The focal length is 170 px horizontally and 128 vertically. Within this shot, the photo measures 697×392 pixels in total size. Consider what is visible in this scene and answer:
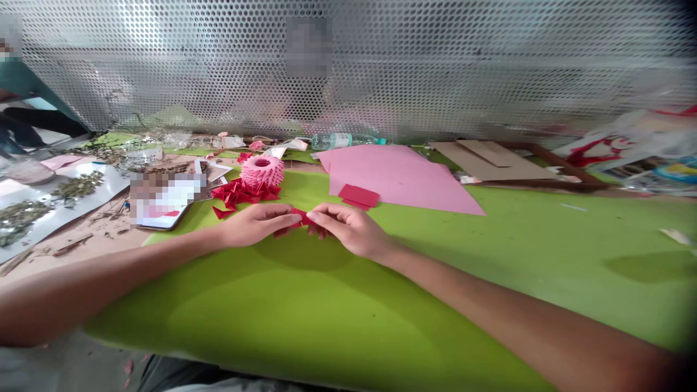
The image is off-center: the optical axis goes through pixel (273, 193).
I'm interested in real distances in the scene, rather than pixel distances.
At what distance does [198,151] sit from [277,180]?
303 millimetres

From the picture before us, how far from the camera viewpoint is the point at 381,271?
0.24 meters

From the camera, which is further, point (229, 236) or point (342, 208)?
point (342, 208)

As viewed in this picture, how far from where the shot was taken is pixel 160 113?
0.82 metres

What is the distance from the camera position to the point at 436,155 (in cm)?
51.0

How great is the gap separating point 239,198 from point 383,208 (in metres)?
0.29

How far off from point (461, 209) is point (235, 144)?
57.4 cm

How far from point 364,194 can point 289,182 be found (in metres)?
0.17

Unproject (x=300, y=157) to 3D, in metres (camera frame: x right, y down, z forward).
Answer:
(0.077, -0.138, 0.495)

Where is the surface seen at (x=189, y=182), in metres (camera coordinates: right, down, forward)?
(-0.171, -0.028, 0.353)

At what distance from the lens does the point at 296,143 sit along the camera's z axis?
53.5cm

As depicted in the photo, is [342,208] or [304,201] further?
[304,201]

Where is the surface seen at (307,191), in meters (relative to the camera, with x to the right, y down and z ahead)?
(0.074, -0.004, 0.379)

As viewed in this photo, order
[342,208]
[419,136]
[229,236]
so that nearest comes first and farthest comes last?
[229,236]
[342,208]
[419,136]

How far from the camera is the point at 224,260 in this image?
247 mm

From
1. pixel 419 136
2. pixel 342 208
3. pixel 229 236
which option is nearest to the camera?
pixel 229 236

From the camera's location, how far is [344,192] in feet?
1.23

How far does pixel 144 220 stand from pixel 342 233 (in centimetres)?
31.8

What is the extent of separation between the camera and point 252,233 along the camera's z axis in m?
0.21

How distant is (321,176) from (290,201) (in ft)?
0.42

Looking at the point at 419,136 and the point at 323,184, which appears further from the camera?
the point at 419,136

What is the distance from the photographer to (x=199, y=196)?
362 mm

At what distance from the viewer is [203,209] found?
0.34 meters
